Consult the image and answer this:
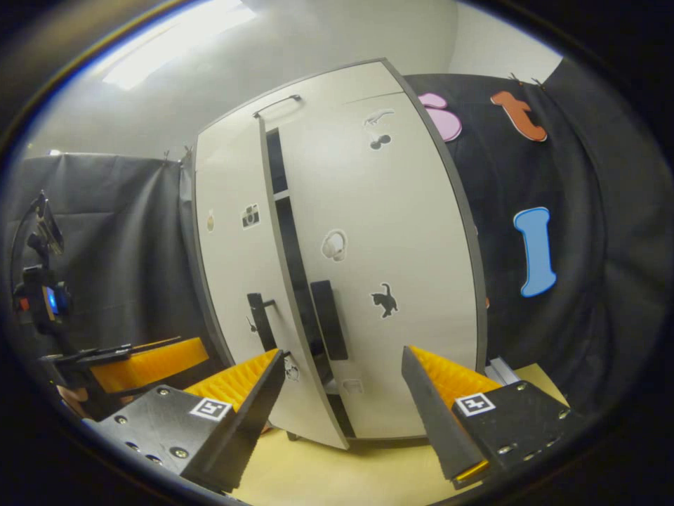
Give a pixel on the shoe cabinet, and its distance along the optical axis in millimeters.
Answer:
(339,260), 355 millimeters

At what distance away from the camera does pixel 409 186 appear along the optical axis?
0.310 m

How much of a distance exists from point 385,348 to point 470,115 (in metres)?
0.823

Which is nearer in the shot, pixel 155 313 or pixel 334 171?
pixel 334 171

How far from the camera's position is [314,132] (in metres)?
0.371

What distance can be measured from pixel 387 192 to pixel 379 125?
0.466ft

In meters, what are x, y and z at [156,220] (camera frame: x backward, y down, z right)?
(-0.686, -0.152, -0.716)

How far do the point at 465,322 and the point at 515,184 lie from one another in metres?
0.558

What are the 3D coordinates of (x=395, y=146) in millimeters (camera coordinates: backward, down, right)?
(-316, -192, 92)

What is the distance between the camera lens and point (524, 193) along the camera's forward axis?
50.3 cm

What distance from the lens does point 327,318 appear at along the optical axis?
1.201 ft

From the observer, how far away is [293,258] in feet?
1.294

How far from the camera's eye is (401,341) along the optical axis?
0.325 meters

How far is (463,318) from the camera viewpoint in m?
0.283

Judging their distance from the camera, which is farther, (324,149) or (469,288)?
(324,149)

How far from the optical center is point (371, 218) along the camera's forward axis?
0.336 metres

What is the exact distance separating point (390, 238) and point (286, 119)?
1.181ft

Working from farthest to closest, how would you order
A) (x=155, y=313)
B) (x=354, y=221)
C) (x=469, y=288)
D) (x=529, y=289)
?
(x=155, y=313) > (x=529, y=289) > (x=354, y=221) > (x=469, y=288)

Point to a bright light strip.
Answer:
[170, 42]
